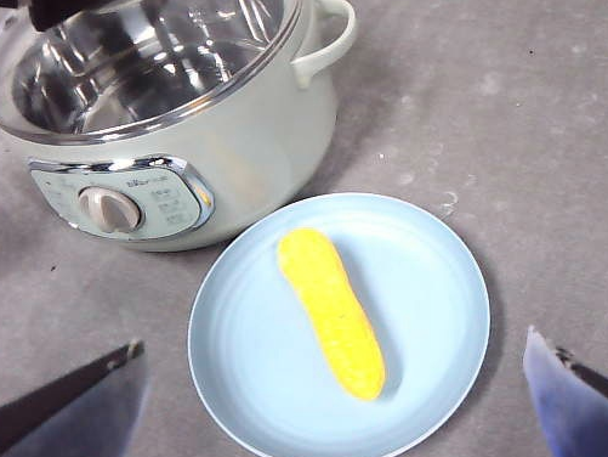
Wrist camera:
Is pixel (590, 30) or is pixel (425, 429) the farther one from the camera?
pixel (590, 30)
What's the z-distance of pixel (387, 63) from the camera?
0.537 meters
what depth is pixel (181, 231) at
0.391 meters
